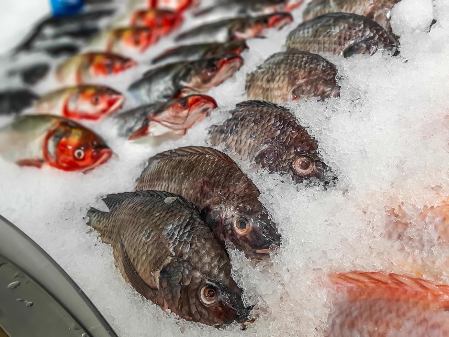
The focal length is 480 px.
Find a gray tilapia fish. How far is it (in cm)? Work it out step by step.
Position in the image: (169, 255)
Edge pixels: (106, 197), (242, 321)
Size in pixels = sqrt((242 - 106)**2 + (321 - 197)**2) = 184 px
True size ~ 22.0 cm
Distance = focal length * true size / size in pixels = 480 * 22.0 / 184 = 57.4 cm
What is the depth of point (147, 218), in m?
0.598
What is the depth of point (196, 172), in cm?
64.0
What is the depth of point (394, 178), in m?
0.617
